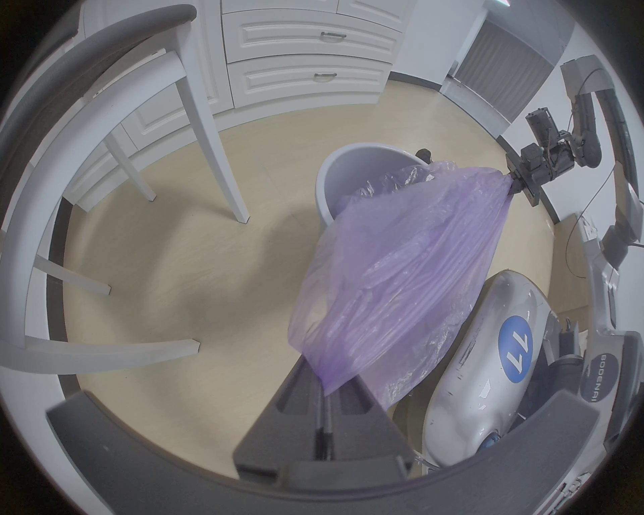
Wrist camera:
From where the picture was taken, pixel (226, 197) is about 13 inches away.
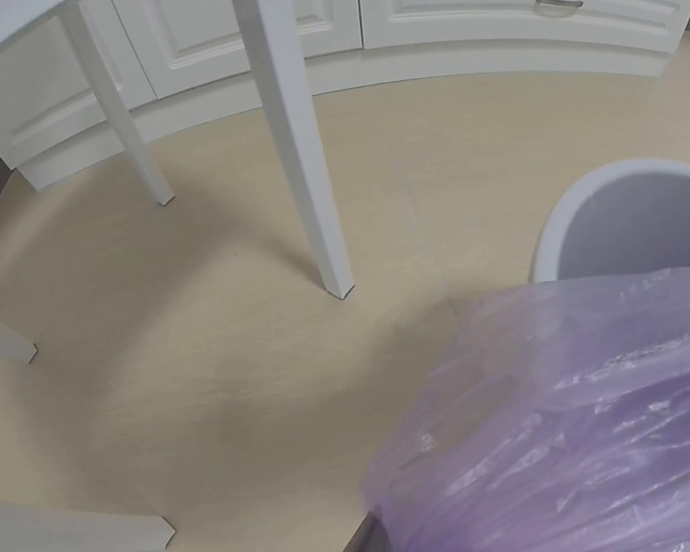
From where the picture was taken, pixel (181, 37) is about 22 inches away.
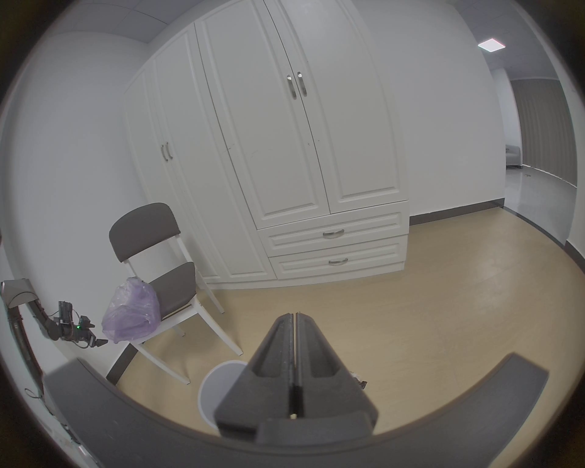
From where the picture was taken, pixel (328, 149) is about 24 inches away.
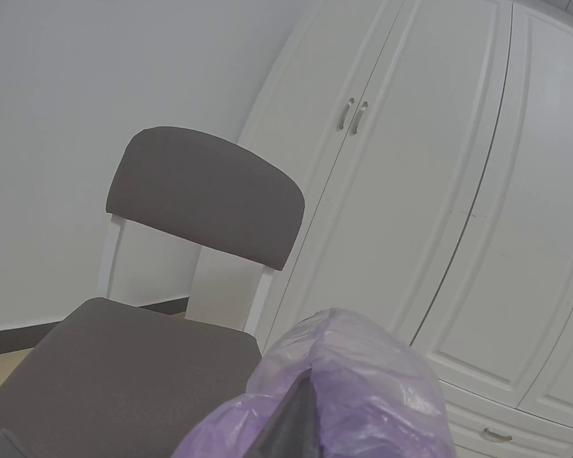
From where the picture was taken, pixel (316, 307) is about 26 inches away.
